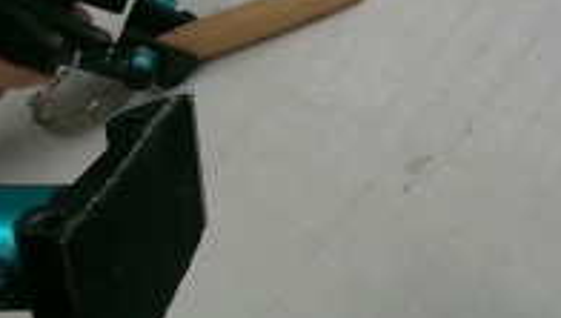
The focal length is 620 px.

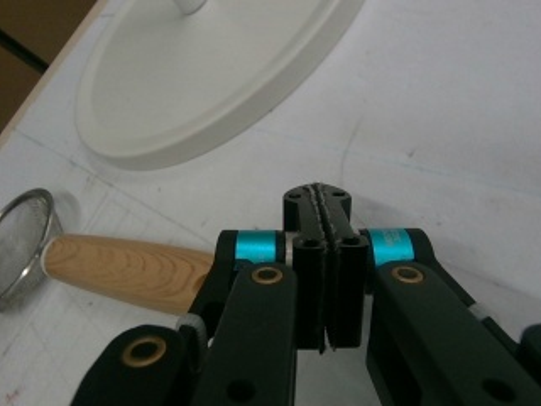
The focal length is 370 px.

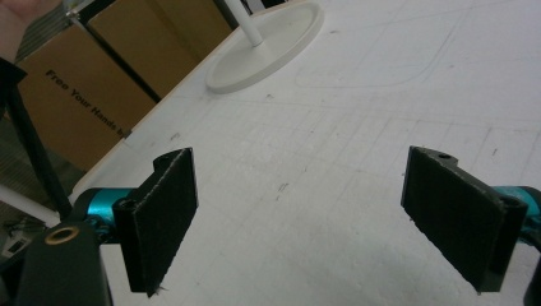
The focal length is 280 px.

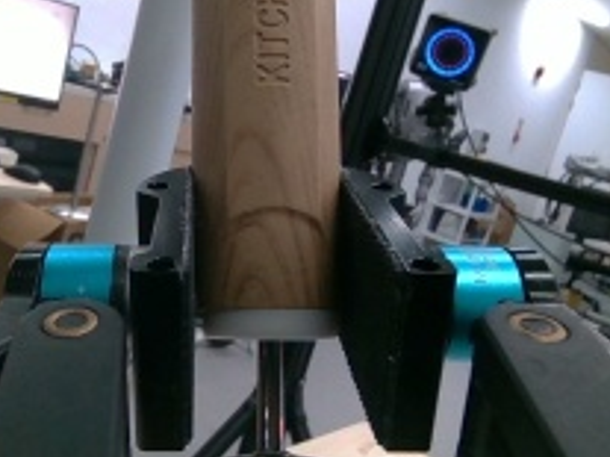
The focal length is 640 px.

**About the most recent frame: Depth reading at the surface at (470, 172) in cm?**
139.3 centimeters.

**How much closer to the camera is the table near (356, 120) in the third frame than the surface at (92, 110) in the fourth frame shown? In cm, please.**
259.6 centimeters.

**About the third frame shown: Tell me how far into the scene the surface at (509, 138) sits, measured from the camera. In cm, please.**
14.1 centimeters.

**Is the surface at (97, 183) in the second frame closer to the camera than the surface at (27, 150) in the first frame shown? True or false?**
True.

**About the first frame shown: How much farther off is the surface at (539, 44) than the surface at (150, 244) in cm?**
12.7 centimeters.

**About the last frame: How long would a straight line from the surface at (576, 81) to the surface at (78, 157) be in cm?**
501.1 centimeters.

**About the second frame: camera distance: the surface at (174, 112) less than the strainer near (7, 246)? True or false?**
True.

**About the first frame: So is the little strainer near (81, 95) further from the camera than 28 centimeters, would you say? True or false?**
True.

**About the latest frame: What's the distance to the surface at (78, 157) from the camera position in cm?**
278.6 centimeters.

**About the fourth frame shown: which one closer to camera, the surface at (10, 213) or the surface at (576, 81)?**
The surface at (10, 213).

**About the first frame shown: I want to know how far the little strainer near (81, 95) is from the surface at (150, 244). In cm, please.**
32.3 centimeters.

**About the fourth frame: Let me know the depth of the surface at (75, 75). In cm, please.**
288.2 centimeters.

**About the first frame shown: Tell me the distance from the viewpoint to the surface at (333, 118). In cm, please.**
25.0 centimeters.

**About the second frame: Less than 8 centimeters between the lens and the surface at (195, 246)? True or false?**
False.

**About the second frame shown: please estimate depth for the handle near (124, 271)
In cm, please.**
13.3 centimeters.

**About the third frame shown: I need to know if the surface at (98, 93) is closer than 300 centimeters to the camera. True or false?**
True.

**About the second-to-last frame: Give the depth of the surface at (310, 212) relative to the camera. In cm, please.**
17.8 centimeters.

